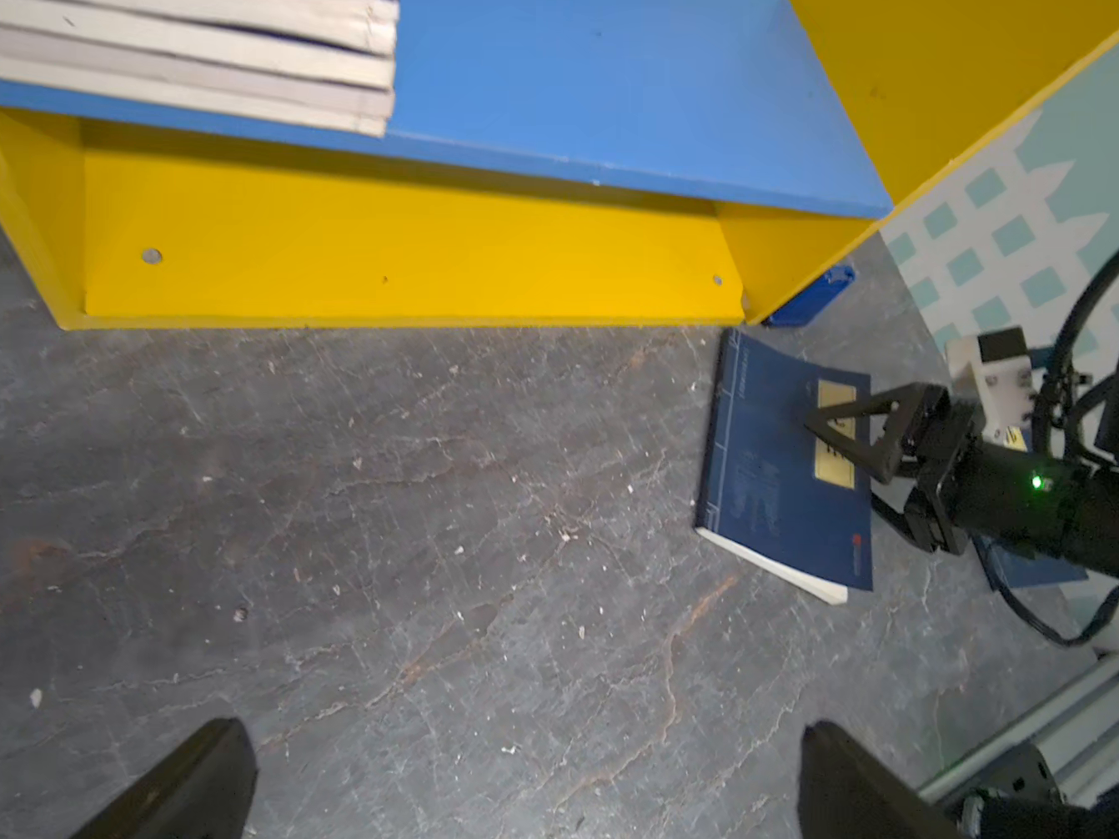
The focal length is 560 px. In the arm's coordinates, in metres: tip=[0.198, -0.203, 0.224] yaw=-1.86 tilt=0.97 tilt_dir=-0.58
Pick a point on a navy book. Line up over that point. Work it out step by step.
Navy book: at (785, 499)
Spot straight below the gripper: (347, 733)
Offset right in the picture ≈ 0.308 m
Offset up in the picture ≈ 0.150 m
Picture right, in the arm's axes = (cos(yaw), sin(yaw)) = (cos(-1.86), sin(-1.86)) = (-0.285, -0.958)
Picture up, in the arm's axes = (-sin(yaw), cos(yaw)) = (0.958, -0.285)
Move = offset right * picture right + offset up * picture up = 0.308 * (-0.285, -0.958) + 0.150 * (0.958, -0.285) = (0.056, -0.338) m
New position = tip + move = (0.198, -0.203) + (0.056, -0.338) = (0.254, -0.541) m
Distance to move = sqrt(0.056^2 + (-0.338)^2) = 0.343 m
Lined up before moving (within 0.02 m)? 0.343 >= 0.02, so no
